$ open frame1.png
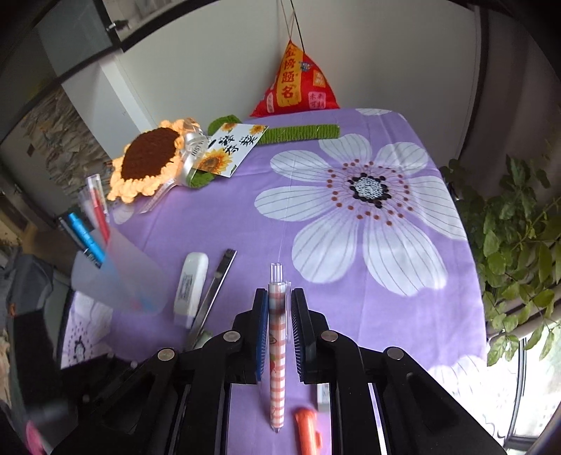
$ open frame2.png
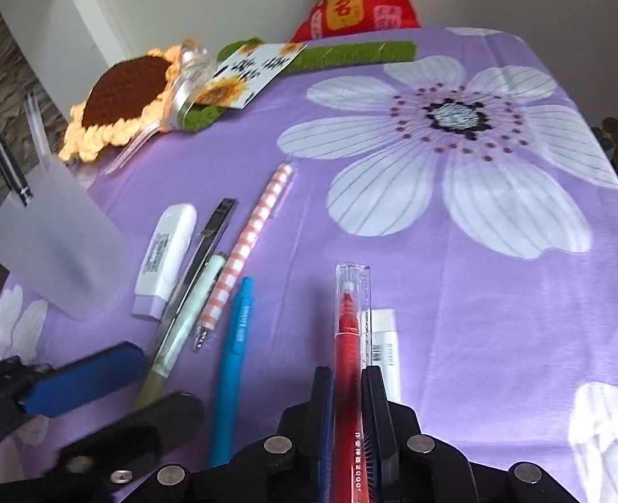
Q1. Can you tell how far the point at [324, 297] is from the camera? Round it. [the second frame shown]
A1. 17 cm

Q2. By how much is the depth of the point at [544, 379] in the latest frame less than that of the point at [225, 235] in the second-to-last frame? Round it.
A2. 13 cm

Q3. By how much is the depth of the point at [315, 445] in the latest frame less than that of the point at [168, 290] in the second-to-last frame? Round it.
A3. 14 cm

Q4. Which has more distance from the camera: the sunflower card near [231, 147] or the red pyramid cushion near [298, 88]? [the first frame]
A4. The red pyramid cushion

